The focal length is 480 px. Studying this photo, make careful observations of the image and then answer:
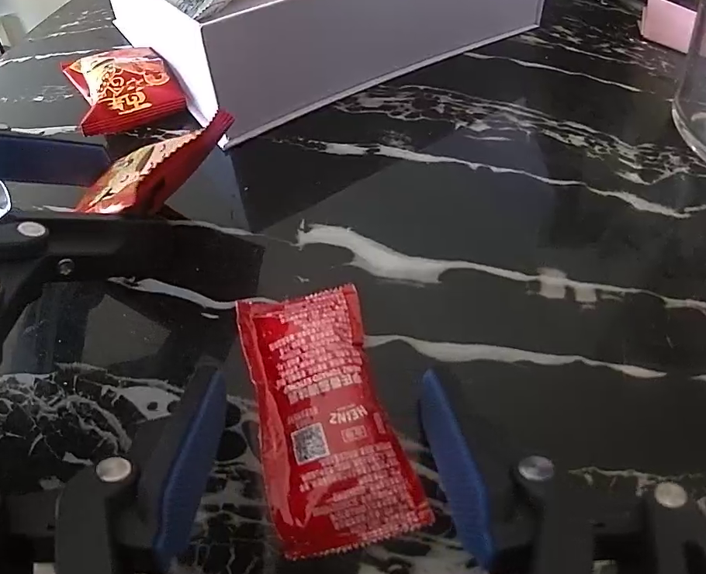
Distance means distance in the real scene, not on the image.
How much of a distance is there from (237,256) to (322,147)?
64 millimetres

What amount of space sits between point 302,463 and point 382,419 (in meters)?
0.02

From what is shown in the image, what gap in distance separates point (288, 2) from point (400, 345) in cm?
13.5

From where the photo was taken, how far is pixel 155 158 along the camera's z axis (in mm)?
137

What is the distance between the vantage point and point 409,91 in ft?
0.72

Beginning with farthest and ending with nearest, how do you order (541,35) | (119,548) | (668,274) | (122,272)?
(541,35), (668,274), (122,272), (119,548)

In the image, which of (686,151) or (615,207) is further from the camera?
(686,151)

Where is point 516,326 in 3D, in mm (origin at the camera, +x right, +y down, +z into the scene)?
(51, 13, 143)

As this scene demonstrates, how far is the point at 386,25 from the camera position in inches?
7.78

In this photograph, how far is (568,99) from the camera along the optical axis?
21.6 centimetres

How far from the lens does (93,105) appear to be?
0.636 ft

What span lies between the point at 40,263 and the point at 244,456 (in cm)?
7.3

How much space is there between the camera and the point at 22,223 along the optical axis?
0.311 feet

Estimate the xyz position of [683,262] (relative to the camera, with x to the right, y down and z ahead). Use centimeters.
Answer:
(13.0, -0.7, 15.5)

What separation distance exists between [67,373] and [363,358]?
0.10 metres

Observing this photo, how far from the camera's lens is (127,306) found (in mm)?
151

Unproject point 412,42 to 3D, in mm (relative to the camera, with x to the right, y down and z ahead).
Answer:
(31, -121, 215)

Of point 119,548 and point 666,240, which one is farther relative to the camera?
point 666,240

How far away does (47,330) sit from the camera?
0.476 feet

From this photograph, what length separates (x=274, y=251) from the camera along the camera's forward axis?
163mm

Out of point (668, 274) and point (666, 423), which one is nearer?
point (666, 423)

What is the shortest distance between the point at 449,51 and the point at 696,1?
0.858ft

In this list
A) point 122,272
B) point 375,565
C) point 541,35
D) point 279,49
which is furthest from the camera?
point 541,35
